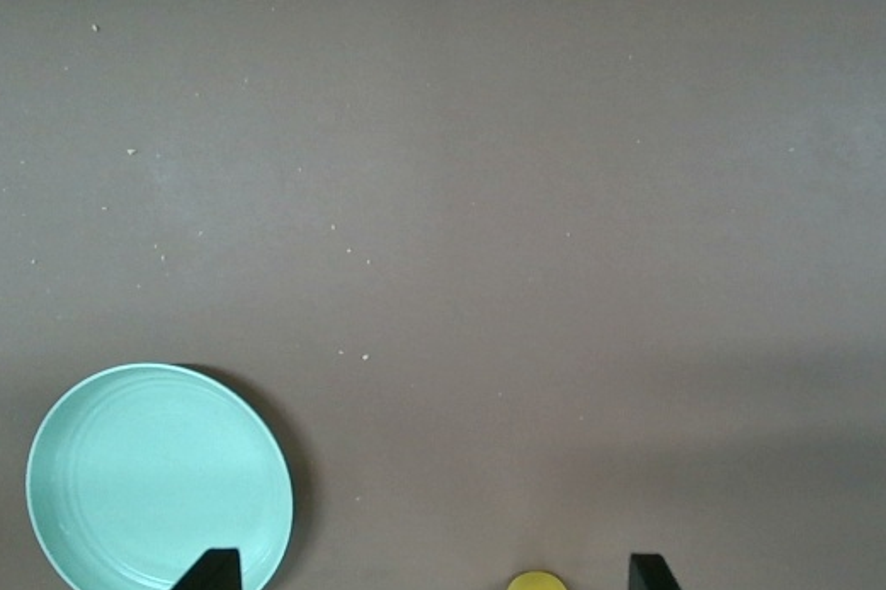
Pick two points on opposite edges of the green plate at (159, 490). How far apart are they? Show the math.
True span ≈ 19.8 cm
Edge pixels: (29, 511), (285, 465)
Apparent span = √((285 − 29)² + (511 − 465)²) = 260 px
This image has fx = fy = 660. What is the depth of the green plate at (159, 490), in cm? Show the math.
Distance from the camera = focal length × true span ÷ apparent span = 660 × 19.8 ÷ 260 = 50.3 cm
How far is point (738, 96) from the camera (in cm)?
43.9
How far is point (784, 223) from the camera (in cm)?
44.7
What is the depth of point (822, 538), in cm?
47.0
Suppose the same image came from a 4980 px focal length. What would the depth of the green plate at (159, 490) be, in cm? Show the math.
Distance from the camera = focal length × true span ÷ apparent span = 4980 × 19.8 ÷ 260 = 379.2 cm
